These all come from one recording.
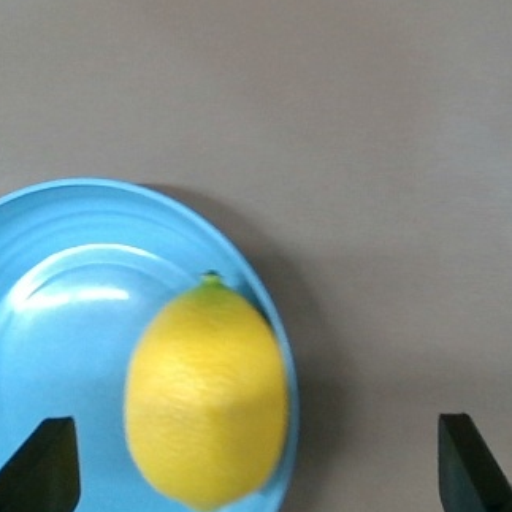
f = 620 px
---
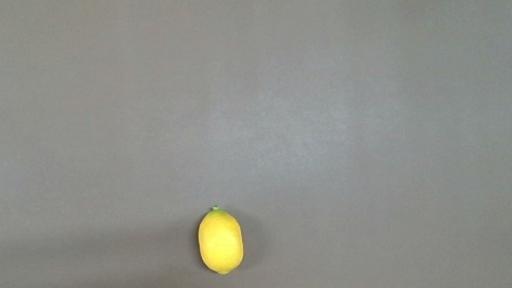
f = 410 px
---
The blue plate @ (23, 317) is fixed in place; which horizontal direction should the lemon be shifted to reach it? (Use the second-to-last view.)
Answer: Left.
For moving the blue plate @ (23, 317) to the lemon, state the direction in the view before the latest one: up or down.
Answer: Down.
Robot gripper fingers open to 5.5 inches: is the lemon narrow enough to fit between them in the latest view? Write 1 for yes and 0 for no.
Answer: 1
